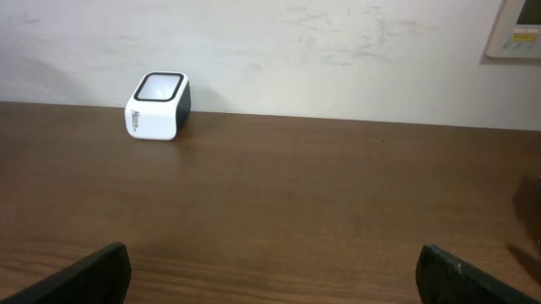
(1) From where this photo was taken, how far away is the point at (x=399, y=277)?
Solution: It's 11.3 in away.
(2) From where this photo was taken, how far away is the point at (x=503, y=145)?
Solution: It's 21.1 in away.
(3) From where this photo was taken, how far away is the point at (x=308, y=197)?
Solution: It's 15.5 in away.
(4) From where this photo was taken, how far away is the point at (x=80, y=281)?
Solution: It's 2.8 in away.
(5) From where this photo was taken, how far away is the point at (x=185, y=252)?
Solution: It's 12.2 in away.
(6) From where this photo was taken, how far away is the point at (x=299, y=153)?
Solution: It's 19.4 in away.
